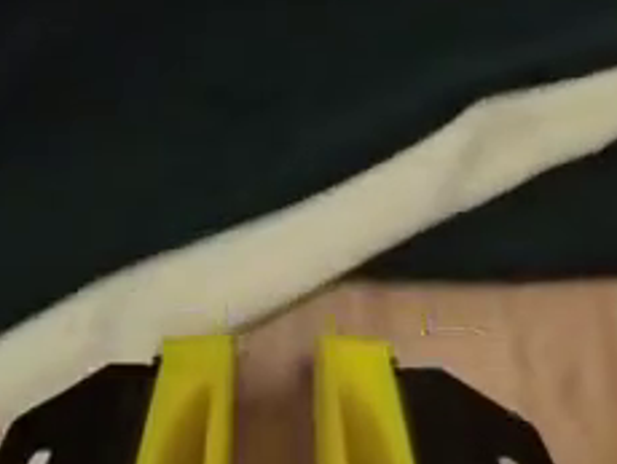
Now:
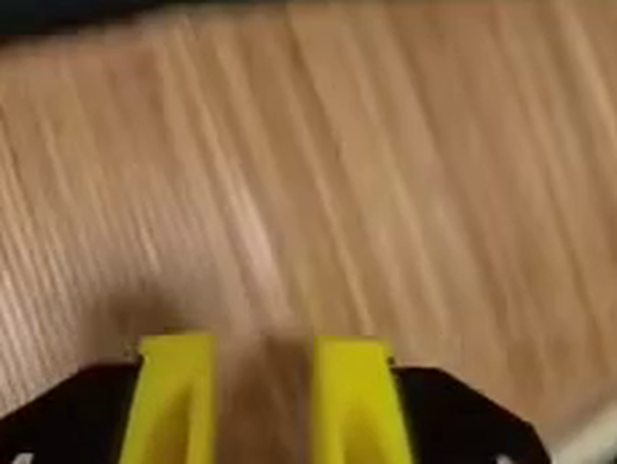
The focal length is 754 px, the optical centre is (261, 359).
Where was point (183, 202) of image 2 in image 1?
out of view
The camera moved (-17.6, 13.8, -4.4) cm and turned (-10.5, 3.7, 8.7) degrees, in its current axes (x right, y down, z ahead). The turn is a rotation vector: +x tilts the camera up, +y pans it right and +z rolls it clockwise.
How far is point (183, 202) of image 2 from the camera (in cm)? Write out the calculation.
In image 1: out of view, so can't triangulate
Estimated depth ≈ 25.0 cm
